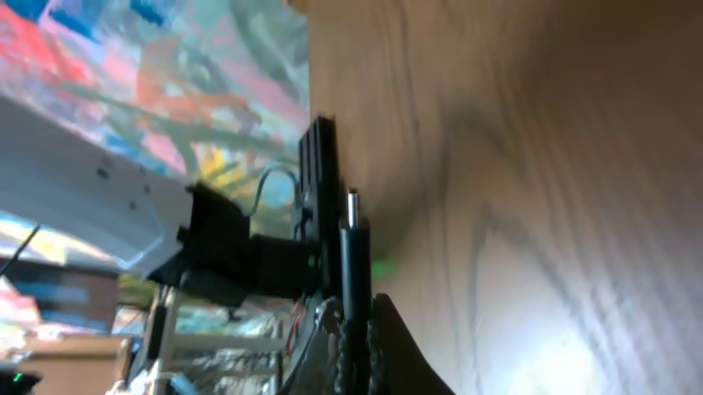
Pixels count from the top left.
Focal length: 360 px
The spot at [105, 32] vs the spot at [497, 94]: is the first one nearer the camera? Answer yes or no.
no
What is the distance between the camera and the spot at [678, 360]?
around 5.4 inches
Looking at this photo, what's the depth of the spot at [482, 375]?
around 8.1 inches
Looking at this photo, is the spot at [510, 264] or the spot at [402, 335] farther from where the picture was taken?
the spot at [510, 264]
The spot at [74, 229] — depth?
around 9.1 inches
